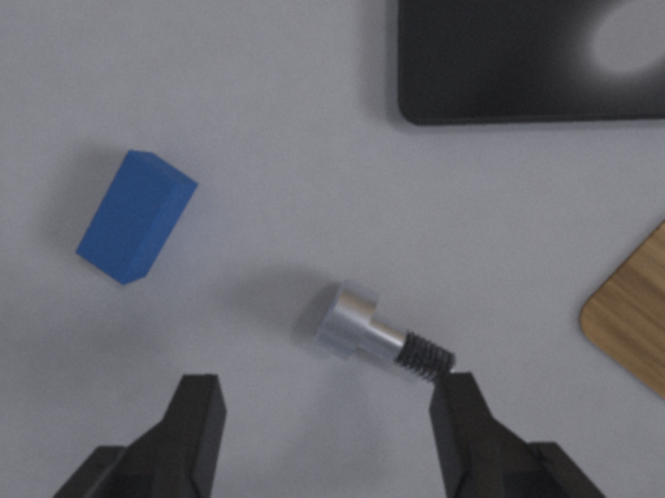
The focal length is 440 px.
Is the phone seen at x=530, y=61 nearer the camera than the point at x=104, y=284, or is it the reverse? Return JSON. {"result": "phone seen at x=530, y=61"}
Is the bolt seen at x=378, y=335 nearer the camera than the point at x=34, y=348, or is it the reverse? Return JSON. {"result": "bolt seen at x=378, y=335"}
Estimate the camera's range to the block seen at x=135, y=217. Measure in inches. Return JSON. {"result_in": 7.0}
